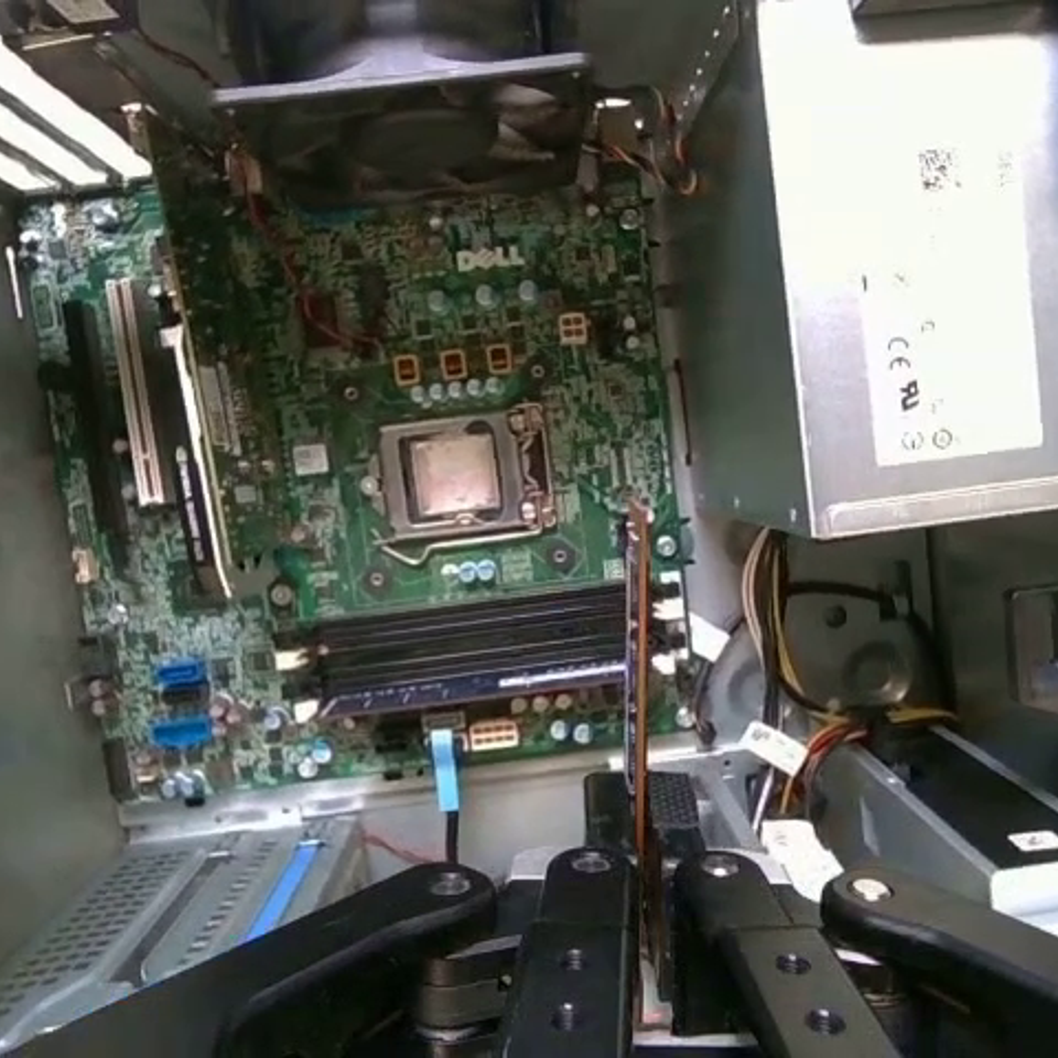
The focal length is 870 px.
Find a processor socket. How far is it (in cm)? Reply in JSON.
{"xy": [463, 474], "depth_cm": 34.7}
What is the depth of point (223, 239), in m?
0.318
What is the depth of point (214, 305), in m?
0.299
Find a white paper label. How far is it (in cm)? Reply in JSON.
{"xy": [944, 285], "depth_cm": 21.2}
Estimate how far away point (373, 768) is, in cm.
36.2
